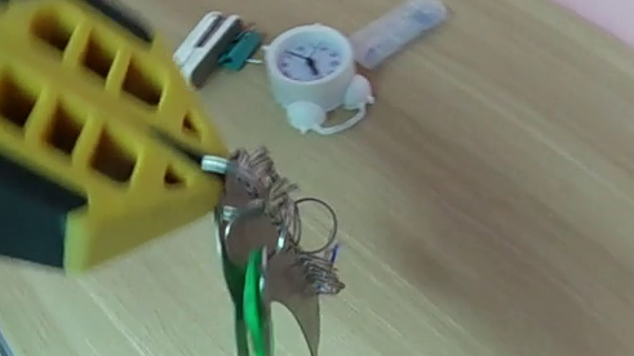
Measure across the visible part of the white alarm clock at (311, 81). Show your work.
True size: about 8.5 cm
Edges: (275, 99), (354, 61)
Apparent size = sqrt((354 - 275)^2 + (99 - 61)^2) = 88 px
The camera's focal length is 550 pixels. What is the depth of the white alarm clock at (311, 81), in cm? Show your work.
Distance from the camera = focal length * true size / apparent size = 550 * 8.5 / 88 = 53.1 cm
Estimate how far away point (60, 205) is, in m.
0.096
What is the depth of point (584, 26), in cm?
52.5
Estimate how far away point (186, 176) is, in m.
0.117
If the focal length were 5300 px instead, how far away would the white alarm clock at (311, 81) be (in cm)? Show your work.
Distance from the camera = focal length * true size / apparent size = 5300 * 8.5 / 88 = 511.9 cm
